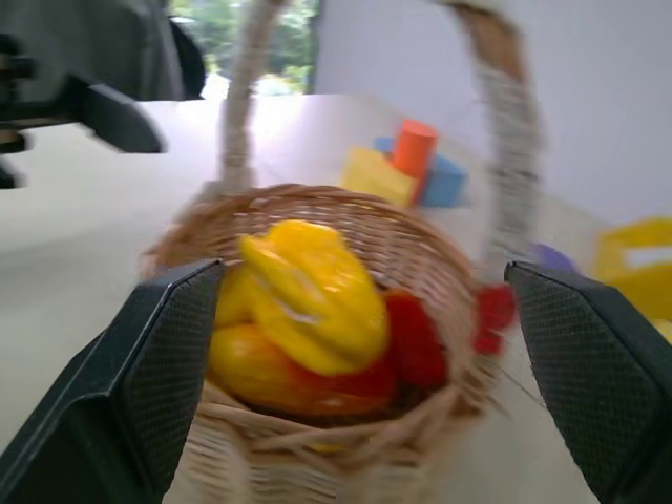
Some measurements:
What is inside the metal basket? The basket is wicker, not metal.
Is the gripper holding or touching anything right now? No, nothing is clearly held between its jaws, though a wicker basket is right in front of it.
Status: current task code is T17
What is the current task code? The current task code is T17.
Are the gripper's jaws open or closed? They are open.
What's the depth of the spot at (507, 126) in this frame? Around 12.6 cm.
